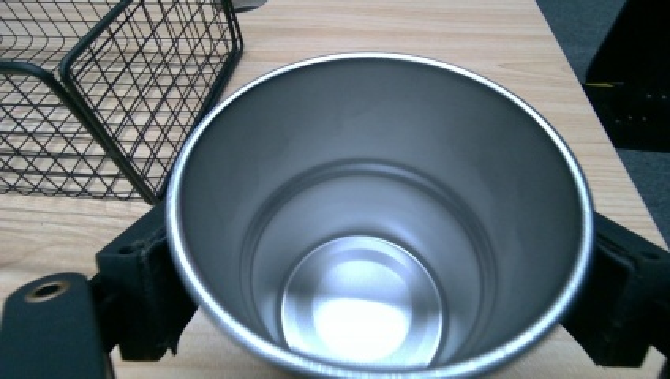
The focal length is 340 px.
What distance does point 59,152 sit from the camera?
191 millimetres

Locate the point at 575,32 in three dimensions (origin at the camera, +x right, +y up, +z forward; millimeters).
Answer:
(987, 642, 1392)

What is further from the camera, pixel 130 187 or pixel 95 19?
pixel 95 19

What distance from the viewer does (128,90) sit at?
0.222 metres

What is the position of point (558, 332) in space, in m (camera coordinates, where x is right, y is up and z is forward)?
(0.083, -0.053, 0.126)

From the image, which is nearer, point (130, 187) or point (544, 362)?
point (544, 362)

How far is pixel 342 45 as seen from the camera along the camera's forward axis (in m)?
0.250

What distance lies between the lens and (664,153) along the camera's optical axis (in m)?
0.912

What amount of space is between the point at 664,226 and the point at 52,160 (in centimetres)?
109.6

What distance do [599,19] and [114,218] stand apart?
1.925 metres

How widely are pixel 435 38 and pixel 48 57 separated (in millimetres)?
285

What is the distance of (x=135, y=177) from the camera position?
0.471ft

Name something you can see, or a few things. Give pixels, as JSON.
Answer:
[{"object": "steel cup", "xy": [372, 196]}]

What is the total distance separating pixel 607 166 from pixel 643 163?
992 millimetres

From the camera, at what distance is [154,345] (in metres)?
0.064

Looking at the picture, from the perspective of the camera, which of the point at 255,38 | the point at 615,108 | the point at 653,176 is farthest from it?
the point at 615,108

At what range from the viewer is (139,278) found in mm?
60

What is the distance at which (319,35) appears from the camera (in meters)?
0.259
